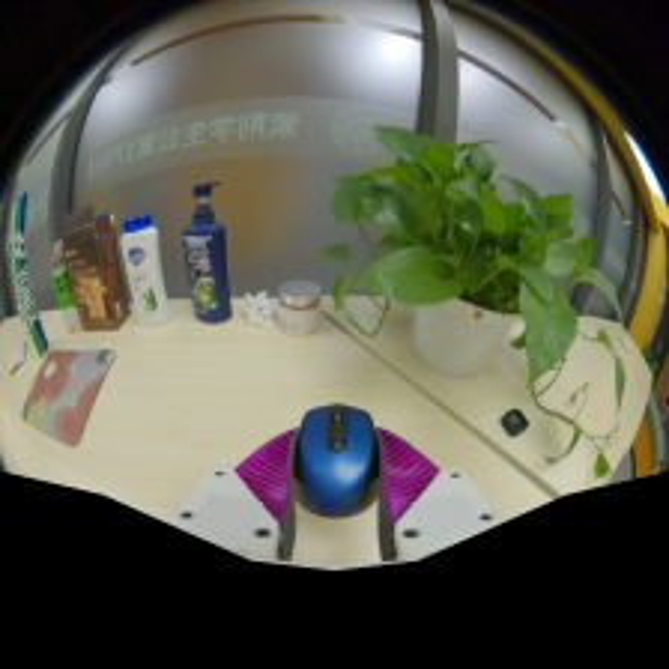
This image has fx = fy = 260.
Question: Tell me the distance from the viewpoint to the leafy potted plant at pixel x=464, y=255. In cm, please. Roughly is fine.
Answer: 24

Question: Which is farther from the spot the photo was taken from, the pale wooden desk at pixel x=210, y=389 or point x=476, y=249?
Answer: pale wooden desk at pixel x=210, y=389

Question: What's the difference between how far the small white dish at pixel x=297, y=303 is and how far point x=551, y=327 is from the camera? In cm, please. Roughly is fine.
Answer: 24

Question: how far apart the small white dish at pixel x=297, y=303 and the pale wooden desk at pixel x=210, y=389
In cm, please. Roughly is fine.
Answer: 18

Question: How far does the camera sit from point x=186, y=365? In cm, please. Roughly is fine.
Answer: 34

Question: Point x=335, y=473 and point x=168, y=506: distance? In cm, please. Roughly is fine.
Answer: 20

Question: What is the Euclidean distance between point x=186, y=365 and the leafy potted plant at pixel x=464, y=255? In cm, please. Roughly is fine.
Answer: 39

